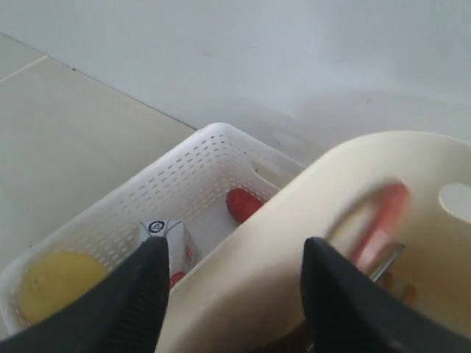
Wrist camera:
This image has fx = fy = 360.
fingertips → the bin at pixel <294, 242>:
10.1 cm.
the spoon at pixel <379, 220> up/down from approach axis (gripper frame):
Down by 4.7 cm.
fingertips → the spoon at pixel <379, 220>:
15.3 cm.
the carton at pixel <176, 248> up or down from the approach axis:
Down.
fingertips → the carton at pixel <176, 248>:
19.2 cm.
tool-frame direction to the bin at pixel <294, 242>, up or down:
Down.
